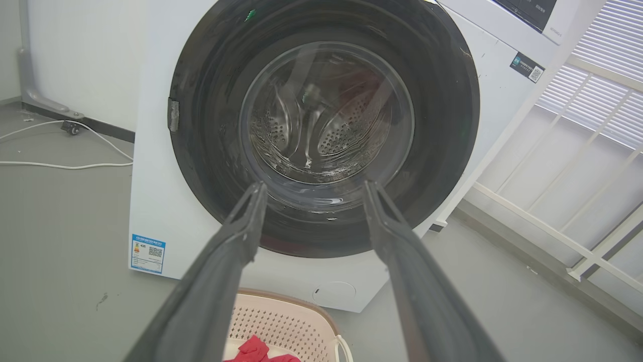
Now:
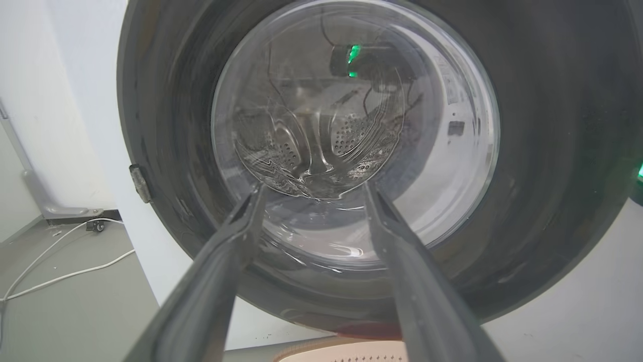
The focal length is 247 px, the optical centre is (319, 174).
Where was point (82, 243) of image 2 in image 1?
[52, 139]
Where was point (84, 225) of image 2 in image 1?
[60, 123]
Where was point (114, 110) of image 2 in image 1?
[176, 50]
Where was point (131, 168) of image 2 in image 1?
[171, 99]
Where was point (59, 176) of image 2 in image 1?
[54, 67]
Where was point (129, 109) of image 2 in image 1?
[191, 57]
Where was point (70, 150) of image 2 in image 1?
[76, 47]
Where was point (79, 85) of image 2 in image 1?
[156, 19]
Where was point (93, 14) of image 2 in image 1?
out of view
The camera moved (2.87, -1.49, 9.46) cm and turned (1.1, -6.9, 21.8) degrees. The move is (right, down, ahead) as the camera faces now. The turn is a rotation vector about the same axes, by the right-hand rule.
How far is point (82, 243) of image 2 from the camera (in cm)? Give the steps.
Match in image 1: (52, 139)
Lens distortion: too large to triangulate
Depth ≈ 87.8 cm
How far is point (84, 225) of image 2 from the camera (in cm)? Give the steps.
Match in image 1: (60, 123)
Lens distortion: too large to triangulate
Depth ≈ 95.0 cm
